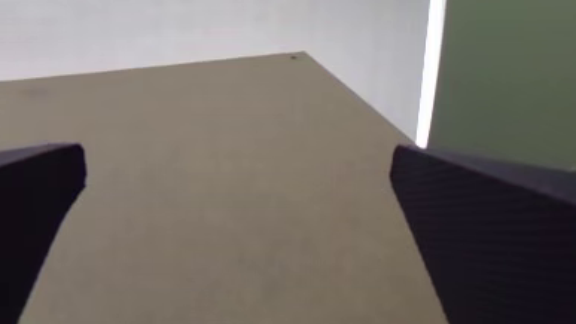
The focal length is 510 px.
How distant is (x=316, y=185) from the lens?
37.9 centimetres

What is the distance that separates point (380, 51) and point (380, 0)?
0.260 ft

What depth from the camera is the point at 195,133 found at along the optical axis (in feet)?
1.46

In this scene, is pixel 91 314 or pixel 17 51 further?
pixel 17 51

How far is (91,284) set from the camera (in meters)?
0.28

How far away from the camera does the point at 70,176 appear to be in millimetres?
104

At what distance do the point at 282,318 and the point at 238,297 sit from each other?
0.03 m

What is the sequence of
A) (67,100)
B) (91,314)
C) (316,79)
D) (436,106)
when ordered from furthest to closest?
(436,106) → (316,79) → (67,100) → (91,314)

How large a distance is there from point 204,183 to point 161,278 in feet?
0.34

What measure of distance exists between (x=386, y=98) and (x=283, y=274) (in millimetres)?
555

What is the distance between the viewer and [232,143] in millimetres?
431

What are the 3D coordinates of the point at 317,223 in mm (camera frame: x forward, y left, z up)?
(337, -20, -41)

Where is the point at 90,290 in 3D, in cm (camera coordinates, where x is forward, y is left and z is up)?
(27.0, 10.8, -7.8)

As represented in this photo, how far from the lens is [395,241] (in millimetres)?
321

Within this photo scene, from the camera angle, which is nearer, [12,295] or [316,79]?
[12,295]

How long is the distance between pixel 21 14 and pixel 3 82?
8.5 centimetres

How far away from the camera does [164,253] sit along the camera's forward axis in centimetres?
30.5

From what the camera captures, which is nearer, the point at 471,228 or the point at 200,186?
the point at 471,228

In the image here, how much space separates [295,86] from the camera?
545mm

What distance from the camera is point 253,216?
0.34 metres

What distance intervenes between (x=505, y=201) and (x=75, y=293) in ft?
0.83

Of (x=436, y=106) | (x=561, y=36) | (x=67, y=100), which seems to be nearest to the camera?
(x=67, y=100)

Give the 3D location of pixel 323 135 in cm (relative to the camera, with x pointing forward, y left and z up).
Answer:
(44.5, -3.1, 2.2)
